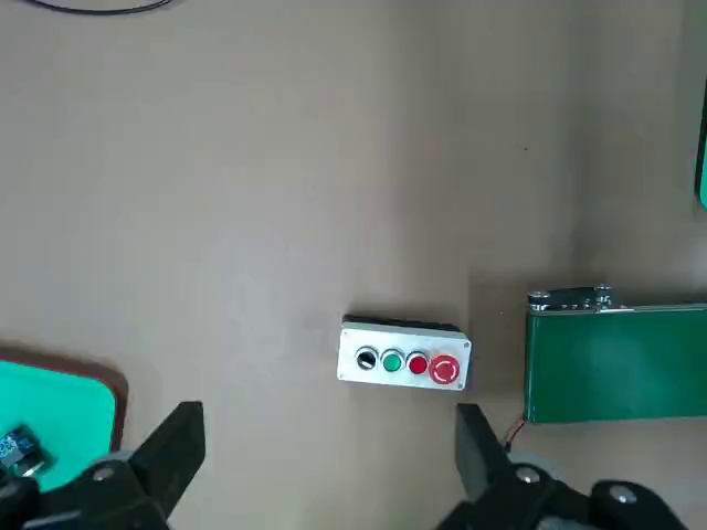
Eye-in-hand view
the control box located at 403,360 distance from viewpoint (meters) = 0.550
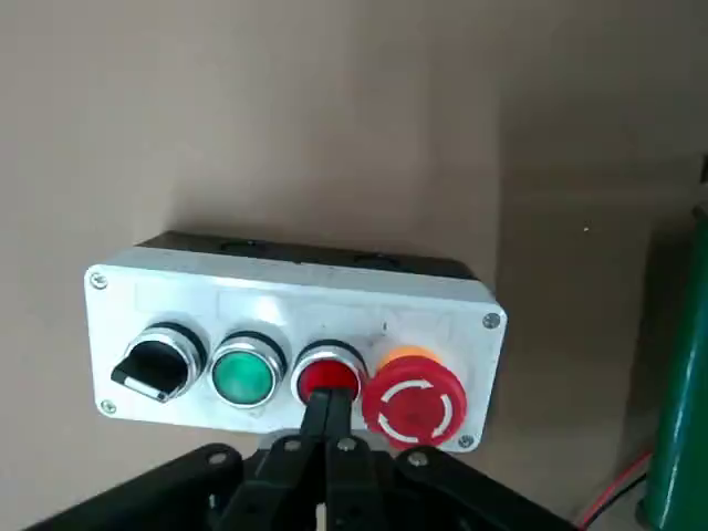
the small red button located at 329,374 distance from viewpoint (meters) = 0.164
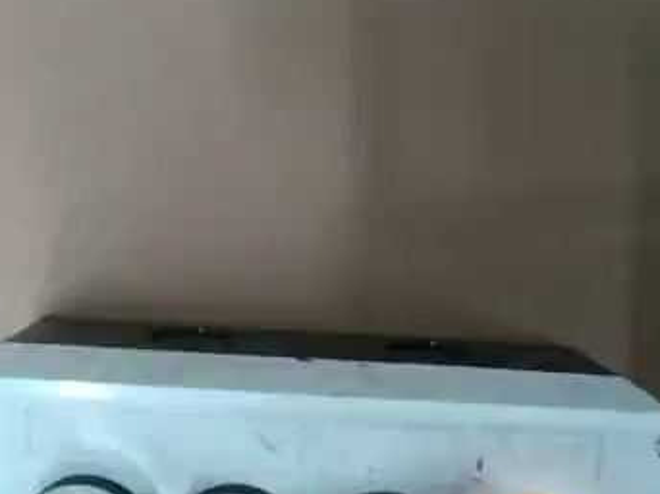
the spot at pixel 70,105 distance from viewpoint (meters) = 0.213
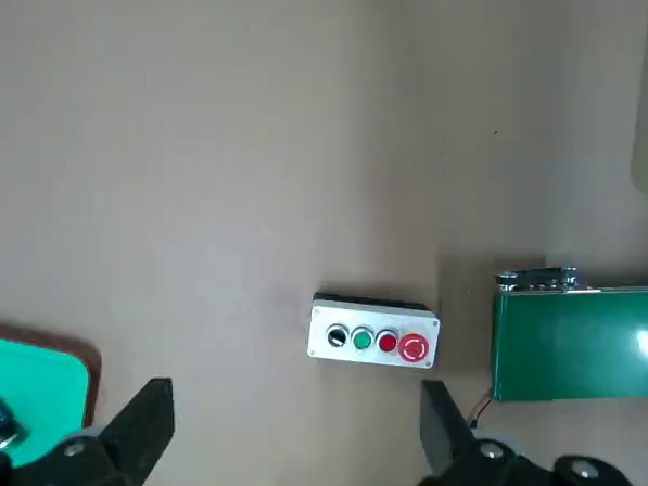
the conveyor located at 645,346 distance from viewpoint (meters) = 0.568
